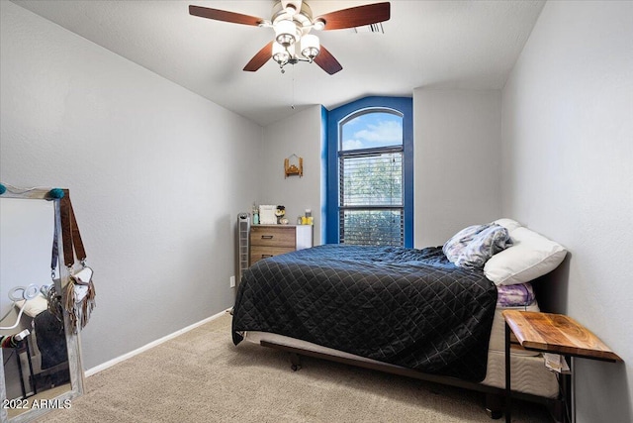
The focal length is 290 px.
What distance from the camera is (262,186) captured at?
4.17 metres

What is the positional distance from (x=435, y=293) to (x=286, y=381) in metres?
1.15

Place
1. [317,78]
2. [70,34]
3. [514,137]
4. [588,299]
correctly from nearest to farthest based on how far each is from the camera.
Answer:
[588,299] < [70,34] < [514,137] < [317,78]

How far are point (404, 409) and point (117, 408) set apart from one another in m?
1.66

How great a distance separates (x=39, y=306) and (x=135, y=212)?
897mm

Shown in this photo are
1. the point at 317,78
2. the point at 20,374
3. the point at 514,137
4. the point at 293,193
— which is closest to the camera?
the point at 20,374

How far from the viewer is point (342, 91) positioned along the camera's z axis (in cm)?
346

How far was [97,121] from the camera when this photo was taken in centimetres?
215

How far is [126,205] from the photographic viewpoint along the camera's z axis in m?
2.35

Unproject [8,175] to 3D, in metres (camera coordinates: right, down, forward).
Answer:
(-1.80, -0.21, 1.71)

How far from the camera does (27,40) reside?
1776 millimetres

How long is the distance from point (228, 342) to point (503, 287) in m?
2.20

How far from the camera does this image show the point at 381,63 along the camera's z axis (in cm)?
278

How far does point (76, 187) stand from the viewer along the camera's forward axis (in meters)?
2.03

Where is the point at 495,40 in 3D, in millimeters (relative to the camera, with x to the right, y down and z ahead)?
(1376, -1319, 2250)

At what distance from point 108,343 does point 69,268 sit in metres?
0.71

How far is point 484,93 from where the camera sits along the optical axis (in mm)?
3125

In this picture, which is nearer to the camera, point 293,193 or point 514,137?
point 514,137

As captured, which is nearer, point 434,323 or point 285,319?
point 434,323

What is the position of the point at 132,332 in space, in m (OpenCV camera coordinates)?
(-1.50, 0.98, 2.38)

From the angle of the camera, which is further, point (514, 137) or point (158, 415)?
point (514, 137)

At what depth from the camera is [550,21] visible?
1.75m

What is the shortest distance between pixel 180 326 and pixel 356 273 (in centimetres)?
198
